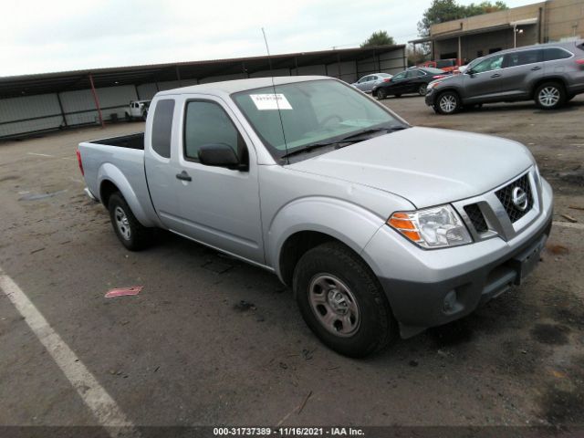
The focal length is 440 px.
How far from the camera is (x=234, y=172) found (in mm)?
3344

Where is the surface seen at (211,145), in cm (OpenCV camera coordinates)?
(-58, -53, 318)

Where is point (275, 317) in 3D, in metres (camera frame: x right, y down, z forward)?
(-0.13, 0.78, 3.54)

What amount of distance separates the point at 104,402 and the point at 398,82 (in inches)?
945

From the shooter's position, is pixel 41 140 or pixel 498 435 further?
pixel 41 140

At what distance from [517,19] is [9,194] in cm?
5189

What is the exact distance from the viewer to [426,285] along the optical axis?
2.32 m

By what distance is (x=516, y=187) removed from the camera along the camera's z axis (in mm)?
2764

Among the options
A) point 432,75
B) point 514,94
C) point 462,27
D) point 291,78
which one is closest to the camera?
point 291,78

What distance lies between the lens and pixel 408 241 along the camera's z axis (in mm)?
2381

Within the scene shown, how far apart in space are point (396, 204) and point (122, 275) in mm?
3386

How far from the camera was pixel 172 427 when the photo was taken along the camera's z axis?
2523 millimetres

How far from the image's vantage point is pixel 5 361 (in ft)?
11.0

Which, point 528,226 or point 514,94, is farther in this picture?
point 514,94

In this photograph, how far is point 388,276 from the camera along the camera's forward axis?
2.42m

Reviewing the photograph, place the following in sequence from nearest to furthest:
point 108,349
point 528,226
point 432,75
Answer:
point 528,226
point 108,349
point 432,75

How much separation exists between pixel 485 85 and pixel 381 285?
12102 mm

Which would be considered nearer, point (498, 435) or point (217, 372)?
point (498, 435)

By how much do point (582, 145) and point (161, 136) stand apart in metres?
7.23

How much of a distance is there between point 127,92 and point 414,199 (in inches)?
1710

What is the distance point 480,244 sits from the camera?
245 cm

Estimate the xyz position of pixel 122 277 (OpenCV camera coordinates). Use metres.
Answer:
(-1.78, 0.62, 4.66)

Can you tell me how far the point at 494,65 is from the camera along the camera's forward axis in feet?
40.8
